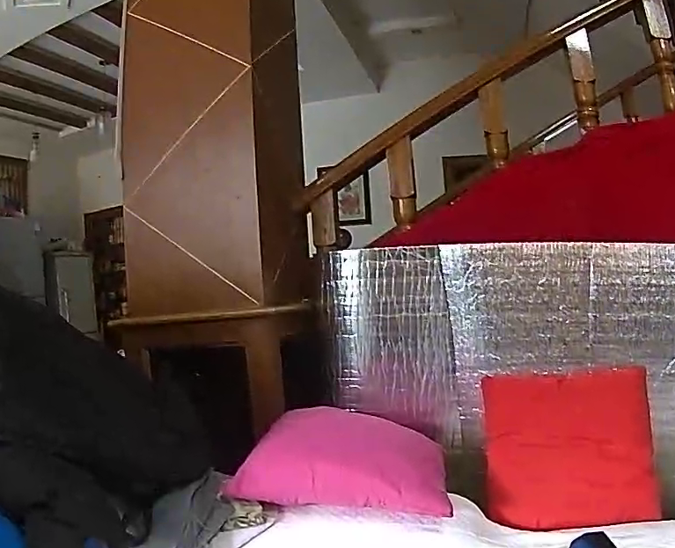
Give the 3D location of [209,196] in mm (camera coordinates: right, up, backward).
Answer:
(-316, 200, -1318)

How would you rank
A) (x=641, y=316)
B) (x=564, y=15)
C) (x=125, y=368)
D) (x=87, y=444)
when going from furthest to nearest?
(x=564, y=15) > (x=641, y=316) > (x=125, y=368) > (x=87, y=444)

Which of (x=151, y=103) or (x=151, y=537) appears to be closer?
(x=151, y=537)

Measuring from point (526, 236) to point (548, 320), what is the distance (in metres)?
0.220

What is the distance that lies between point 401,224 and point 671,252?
72.9cm

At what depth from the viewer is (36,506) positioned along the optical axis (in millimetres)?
671

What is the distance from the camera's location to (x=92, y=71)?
410.8 centimetres

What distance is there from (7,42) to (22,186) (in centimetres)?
225.4

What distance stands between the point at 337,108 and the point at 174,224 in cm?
418.6

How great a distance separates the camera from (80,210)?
5.572 meters

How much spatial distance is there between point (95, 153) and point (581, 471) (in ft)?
18.981

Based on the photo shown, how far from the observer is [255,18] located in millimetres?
1350

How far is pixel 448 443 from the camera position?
134.7 centimetres

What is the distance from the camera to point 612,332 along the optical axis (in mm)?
1247

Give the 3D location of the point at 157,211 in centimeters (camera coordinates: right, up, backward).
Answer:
(-46.5, 17.5, -135.6)

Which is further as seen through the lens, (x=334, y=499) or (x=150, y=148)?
(x=150, y=148)

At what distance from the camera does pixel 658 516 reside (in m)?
0.965

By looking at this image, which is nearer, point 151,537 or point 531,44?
point 151,537

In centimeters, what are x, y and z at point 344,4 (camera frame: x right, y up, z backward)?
(5.7, 209.2, -379.9)

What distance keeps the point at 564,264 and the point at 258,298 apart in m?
0.761

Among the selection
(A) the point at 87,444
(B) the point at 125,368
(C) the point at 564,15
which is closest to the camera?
(A) the point at 87,444

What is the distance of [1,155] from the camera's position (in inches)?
182.41

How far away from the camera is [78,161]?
18.372ft
